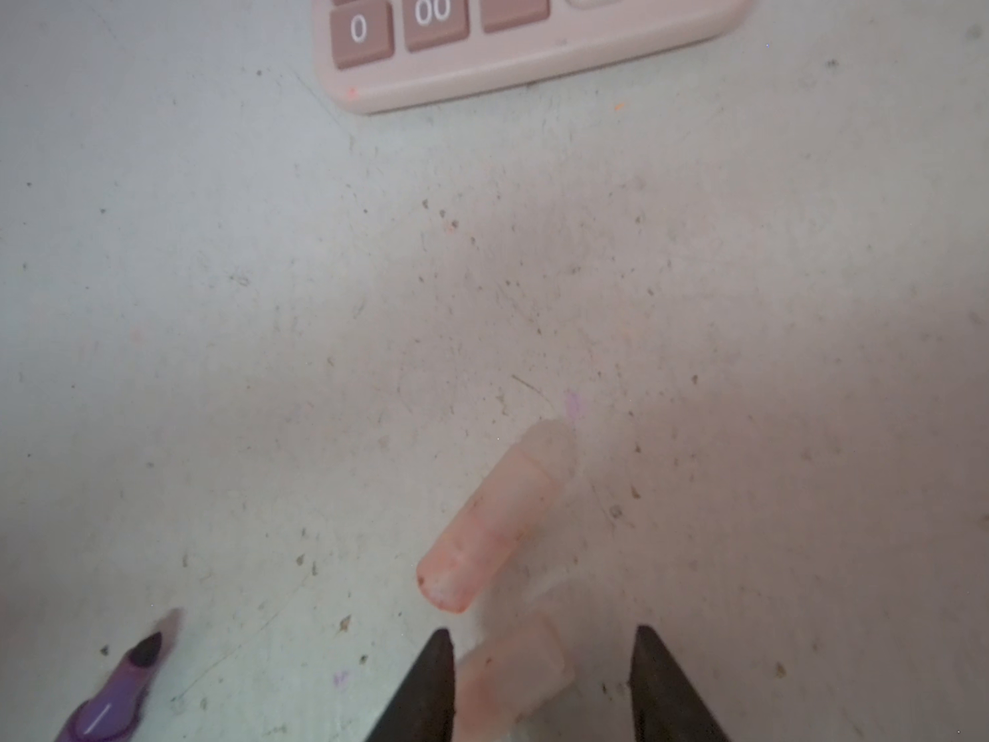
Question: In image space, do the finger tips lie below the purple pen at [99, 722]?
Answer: No.

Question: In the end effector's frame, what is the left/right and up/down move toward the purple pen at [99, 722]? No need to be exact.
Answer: 11 centimeters to the left and 3 centimeters down, roughly.

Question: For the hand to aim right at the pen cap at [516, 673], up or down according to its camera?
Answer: Move down in the image.

